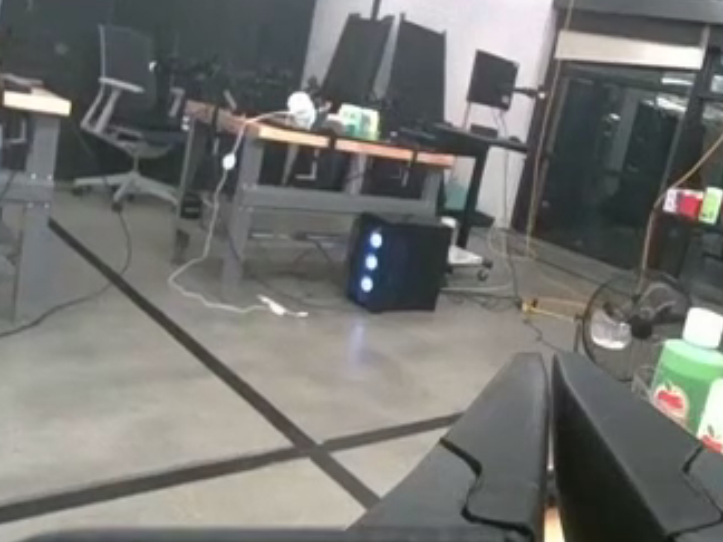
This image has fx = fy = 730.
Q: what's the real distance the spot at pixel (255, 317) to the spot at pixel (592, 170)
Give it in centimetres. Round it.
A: approx 297 cm
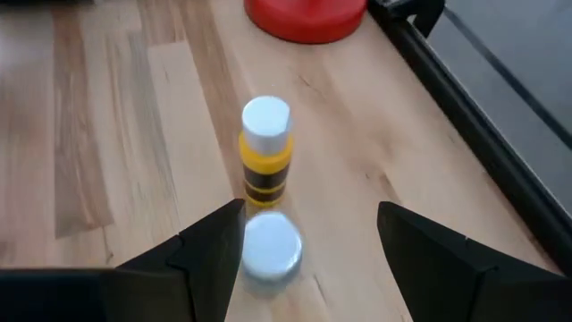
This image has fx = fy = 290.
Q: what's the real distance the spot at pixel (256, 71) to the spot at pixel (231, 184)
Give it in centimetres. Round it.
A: approx 13 cm
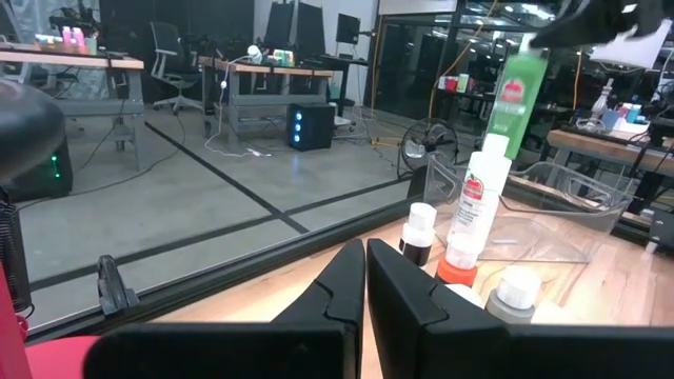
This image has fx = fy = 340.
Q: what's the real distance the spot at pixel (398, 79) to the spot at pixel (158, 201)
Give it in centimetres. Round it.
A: approx 412 cm
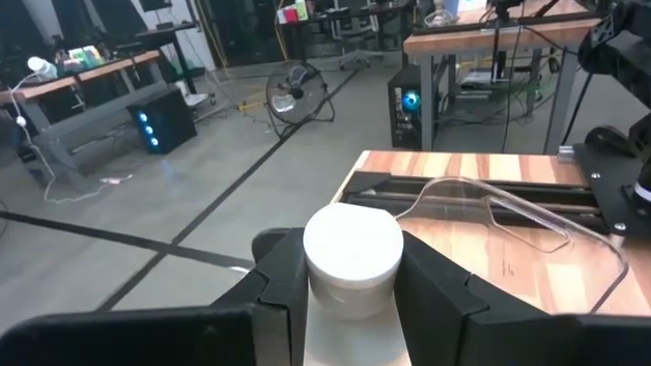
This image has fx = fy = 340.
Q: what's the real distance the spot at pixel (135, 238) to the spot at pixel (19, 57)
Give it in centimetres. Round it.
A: approx 174 cm
